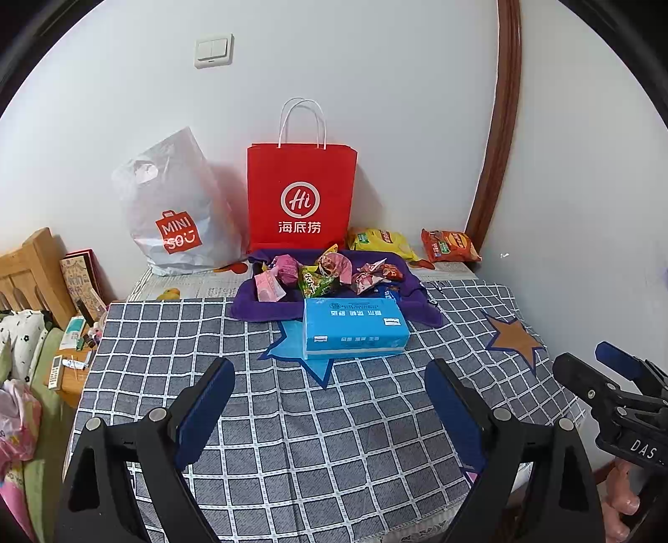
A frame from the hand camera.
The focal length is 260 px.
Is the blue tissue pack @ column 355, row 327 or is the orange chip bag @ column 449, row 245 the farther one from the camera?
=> The orange chip bag.
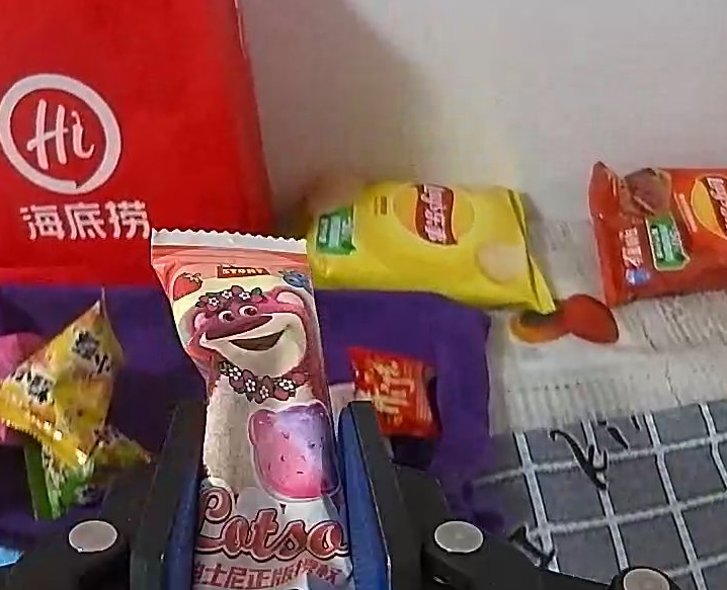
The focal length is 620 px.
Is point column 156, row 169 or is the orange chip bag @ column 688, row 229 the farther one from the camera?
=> The orange chip bag @ column 688, row 229.
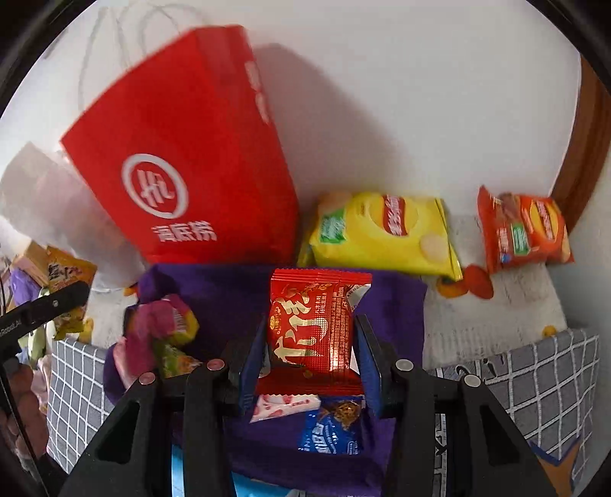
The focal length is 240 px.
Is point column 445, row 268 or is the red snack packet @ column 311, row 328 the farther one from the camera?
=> Point column 445, row 268.
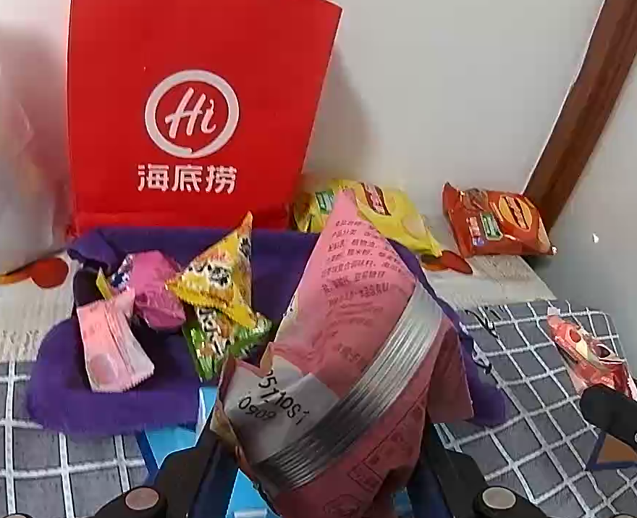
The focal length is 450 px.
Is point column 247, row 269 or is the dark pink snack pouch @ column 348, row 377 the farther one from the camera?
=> Point column 247, row 269.
